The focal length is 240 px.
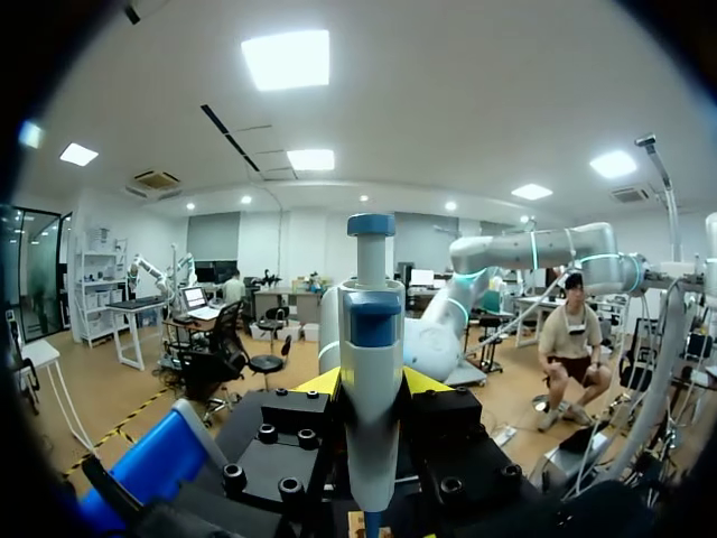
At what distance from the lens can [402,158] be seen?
113.41 inches

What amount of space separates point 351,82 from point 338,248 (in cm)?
394.7

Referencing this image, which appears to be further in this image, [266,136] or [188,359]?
[266,136]

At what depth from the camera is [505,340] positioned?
364.4 centimetres

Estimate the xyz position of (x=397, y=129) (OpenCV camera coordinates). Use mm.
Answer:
(289, -1599, 2141)

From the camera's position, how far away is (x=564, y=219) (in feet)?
14.941

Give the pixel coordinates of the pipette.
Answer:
(370, 370)

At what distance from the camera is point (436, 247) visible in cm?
568.1

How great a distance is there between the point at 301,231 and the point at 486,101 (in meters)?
4.378

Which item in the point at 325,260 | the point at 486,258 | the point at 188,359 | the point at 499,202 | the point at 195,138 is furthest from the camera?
the point at 325,260

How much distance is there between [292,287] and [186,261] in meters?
1.927

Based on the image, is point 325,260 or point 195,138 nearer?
point 195,138

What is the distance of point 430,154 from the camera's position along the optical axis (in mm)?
2674

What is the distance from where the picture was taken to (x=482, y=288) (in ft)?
1.978

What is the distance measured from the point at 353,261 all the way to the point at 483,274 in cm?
474.0

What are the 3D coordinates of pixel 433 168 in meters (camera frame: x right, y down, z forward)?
(0.925, -1.637, 3.124)

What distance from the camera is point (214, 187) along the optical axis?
3.233 m

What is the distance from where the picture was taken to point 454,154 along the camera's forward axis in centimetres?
258.3
